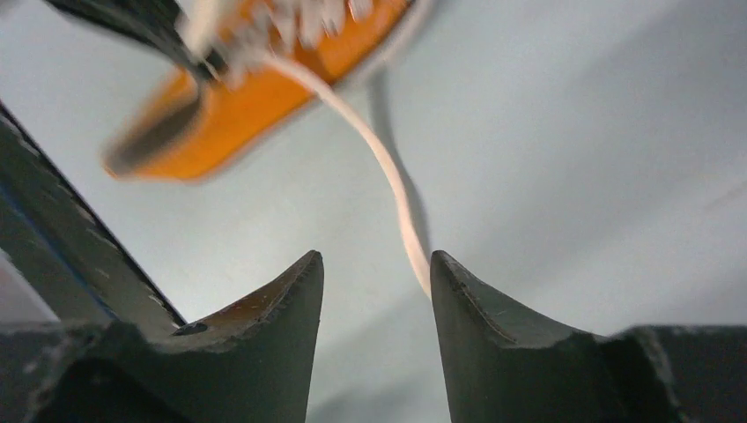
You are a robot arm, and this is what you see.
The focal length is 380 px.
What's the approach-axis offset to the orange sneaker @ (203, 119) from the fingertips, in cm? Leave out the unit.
10.7
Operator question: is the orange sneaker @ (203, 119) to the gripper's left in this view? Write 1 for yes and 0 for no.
1
